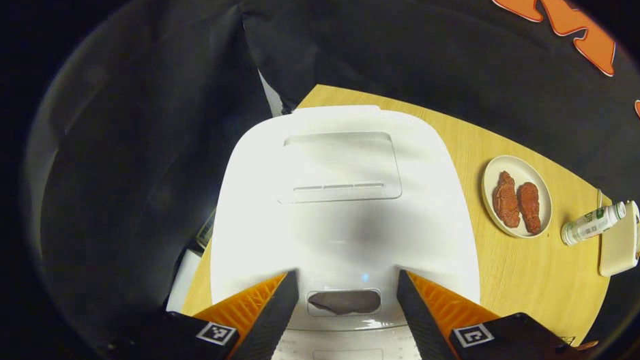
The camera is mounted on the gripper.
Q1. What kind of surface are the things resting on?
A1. A light wooden table

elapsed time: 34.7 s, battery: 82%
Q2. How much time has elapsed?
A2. 34.7 s

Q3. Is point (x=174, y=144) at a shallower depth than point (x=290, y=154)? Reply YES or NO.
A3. NO.

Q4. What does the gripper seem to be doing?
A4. Reaching for the white appliance

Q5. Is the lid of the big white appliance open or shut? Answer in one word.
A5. Shut

